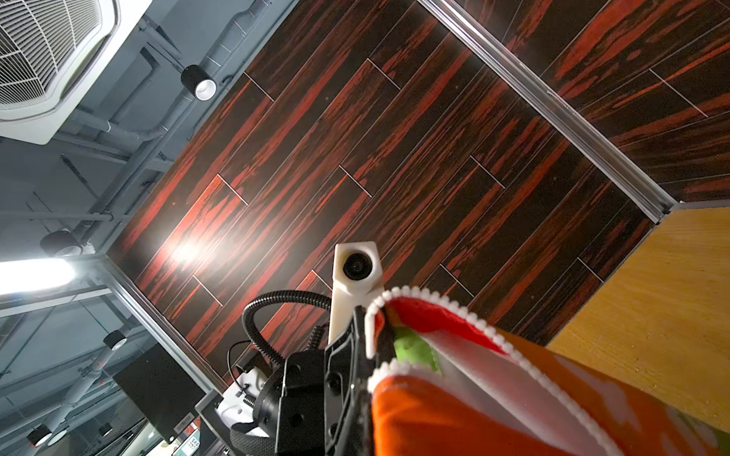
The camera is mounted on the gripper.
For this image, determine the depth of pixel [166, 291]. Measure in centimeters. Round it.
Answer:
roughly 84 cm
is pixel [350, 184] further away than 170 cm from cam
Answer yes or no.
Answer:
no
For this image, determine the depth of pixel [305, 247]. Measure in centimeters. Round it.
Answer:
roughly 79 cm
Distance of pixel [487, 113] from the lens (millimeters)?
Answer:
roughly 733 mm
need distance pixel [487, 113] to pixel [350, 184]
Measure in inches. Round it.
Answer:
roughly 14 in
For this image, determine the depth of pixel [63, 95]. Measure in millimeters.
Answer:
roughly 1580 mm
